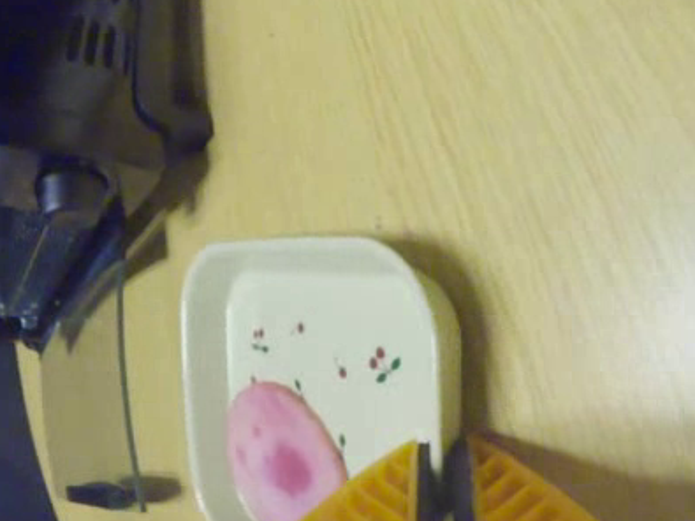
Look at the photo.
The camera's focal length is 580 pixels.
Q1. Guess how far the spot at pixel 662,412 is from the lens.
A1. 10.5 cm.

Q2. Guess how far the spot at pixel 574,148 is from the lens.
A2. 12.4 cm.

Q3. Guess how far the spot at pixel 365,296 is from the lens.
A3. 17.2 cm.

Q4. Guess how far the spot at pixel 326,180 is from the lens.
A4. 19.4 cm.

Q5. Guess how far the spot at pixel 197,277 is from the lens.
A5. 22.1 cm.

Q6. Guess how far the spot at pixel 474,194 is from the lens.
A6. 14.6 cm.

